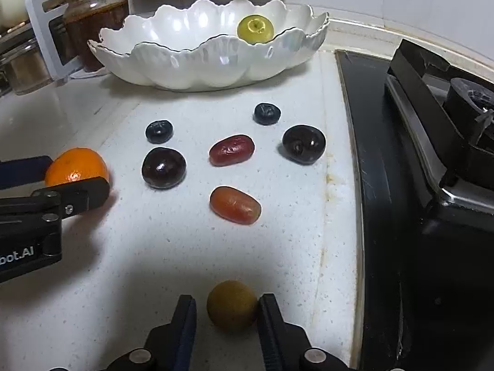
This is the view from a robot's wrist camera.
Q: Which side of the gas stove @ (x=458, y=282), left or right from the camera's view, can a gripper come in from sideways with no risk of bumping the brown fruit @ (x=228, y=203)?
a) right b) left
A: a) right
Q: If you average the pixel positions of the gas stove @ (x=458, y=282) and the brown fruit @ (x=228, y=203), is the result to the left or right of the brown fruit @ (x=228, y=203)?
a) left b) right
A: b) right
